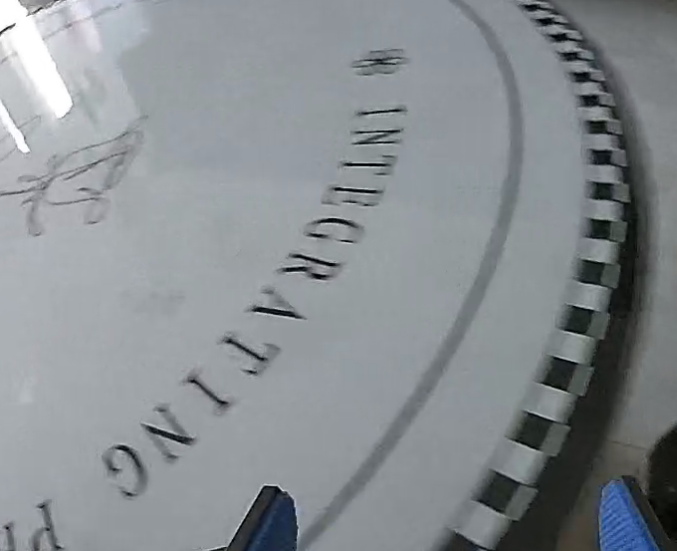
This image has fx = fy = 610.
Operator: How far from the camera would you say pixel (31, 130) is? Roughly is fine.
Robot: 42 cm
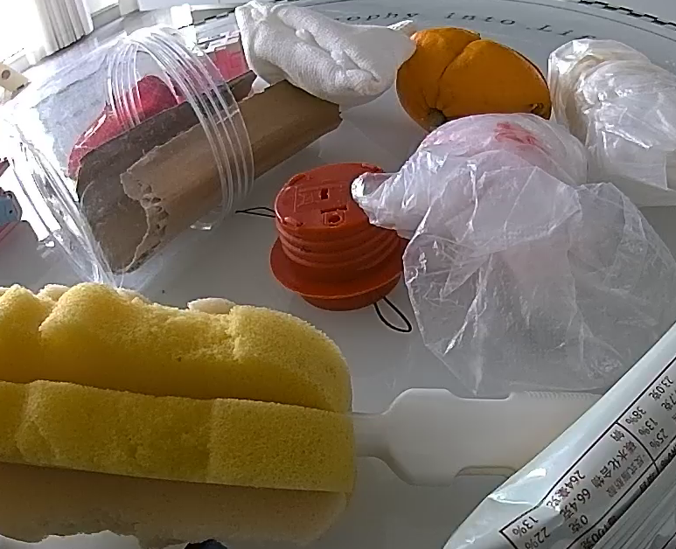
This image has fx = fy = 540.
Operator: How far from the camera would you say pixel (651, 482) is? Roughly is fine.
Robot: 7 cm
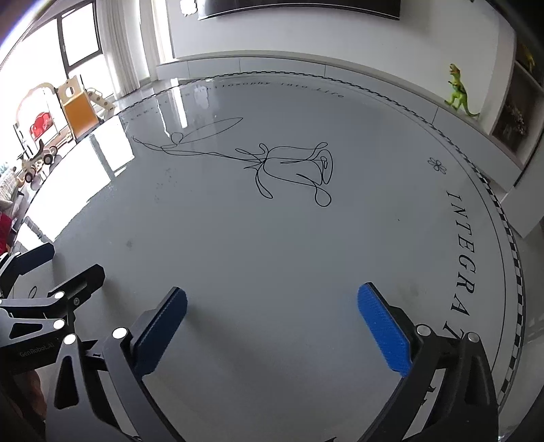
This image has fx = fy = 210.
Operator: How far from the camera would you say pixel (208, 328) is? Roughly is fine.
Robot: 11 cm
